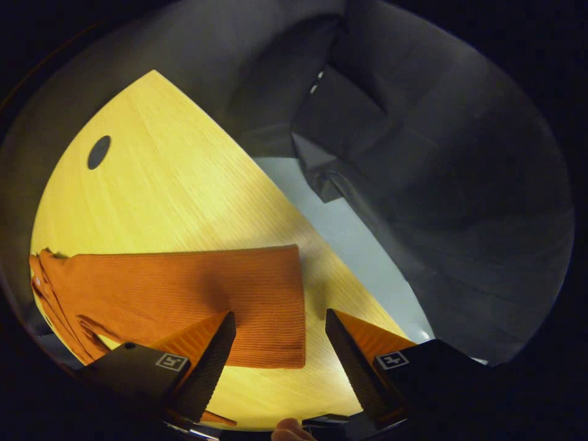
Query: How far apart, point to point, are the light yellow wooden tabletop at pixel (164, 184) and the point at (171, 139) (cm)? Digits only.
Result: 4.9
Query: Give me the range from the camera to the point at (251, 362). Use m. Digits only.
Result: 0.120
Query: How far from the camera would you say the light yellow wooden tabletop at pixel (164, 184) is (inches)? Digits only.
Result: 5.4
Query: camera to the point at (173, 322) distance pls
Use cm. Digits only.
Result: 12.5
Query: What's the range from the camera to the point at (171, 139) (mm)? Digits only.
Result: 140
